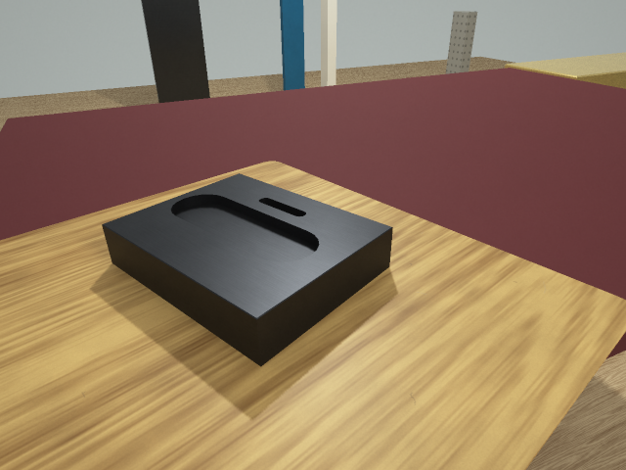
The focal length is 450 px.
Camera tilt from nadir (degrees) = 61
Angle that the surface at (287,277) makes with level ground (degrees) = 0
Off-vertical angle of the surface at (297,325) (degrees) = 0
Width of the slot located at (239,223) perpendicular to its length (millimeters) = 43
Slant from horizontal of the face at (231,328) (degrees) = 90
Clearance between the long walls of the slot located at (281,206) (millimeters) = 9
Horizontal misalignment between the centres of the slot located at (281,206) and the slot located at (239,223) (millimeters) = 37
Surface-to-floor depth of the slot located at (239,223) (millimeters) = 8
